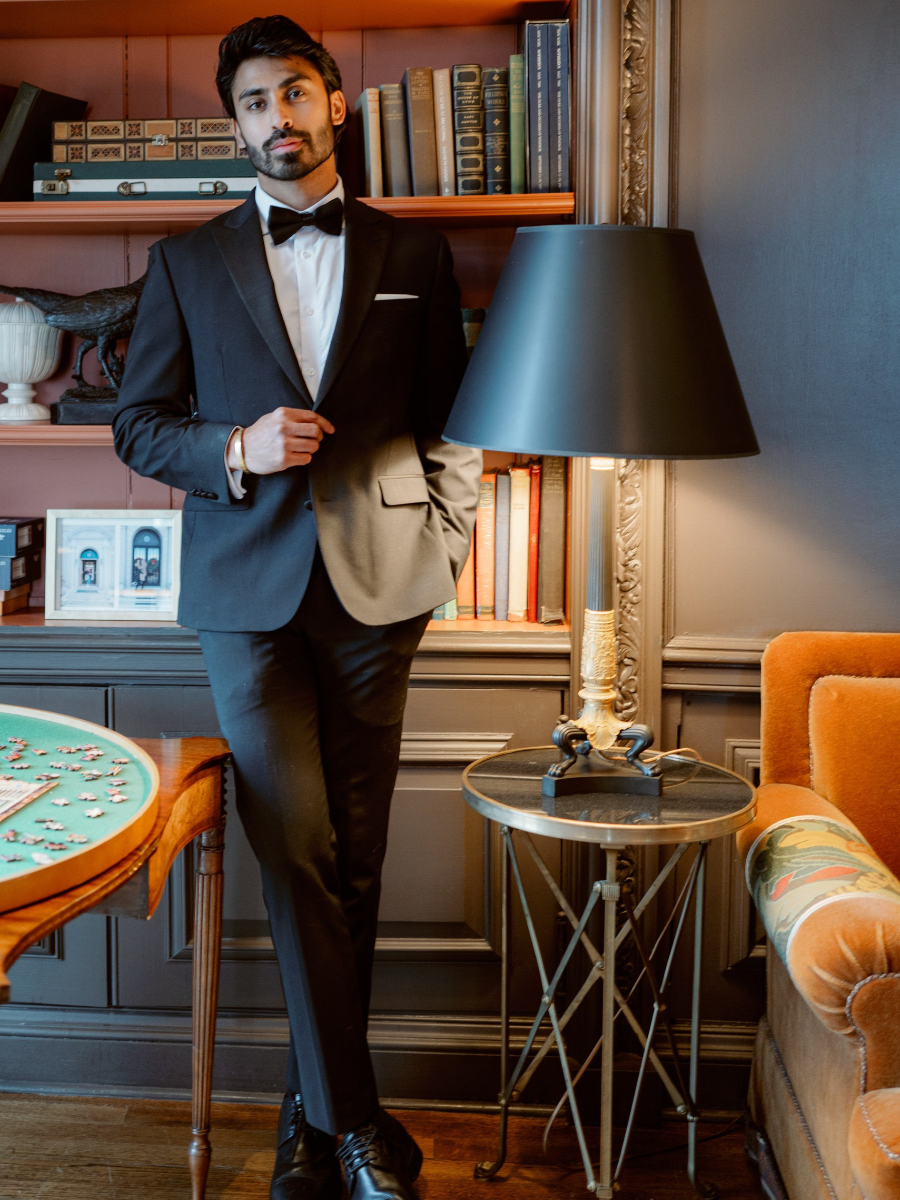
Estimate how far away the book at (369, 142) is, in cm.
278.5
